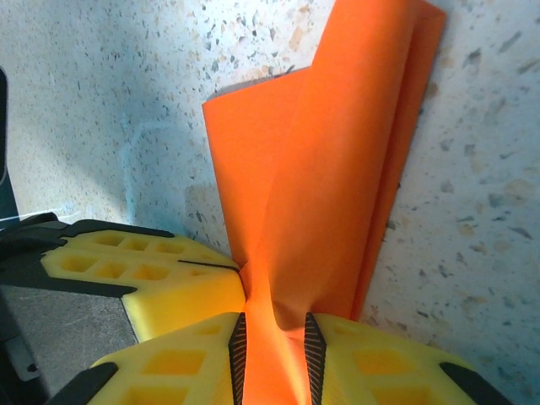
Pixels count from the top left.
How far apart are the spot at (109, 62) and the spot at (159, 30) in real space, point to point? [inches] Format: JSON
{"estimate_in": 2.1}
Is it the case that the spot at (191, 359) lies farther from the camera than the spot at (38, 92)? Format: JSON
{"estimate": false}
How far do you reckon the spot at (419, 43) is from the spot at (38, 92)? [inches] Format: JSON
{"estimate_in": 12.5}
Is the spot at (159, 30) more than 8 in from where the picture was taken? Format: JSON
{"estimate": false}
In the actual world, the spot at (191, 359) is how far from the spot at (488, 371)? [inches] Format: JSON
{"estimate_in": 2.5}
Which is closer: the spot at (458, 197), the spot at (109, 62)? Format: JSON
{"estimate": "spot at (458, 197)"}
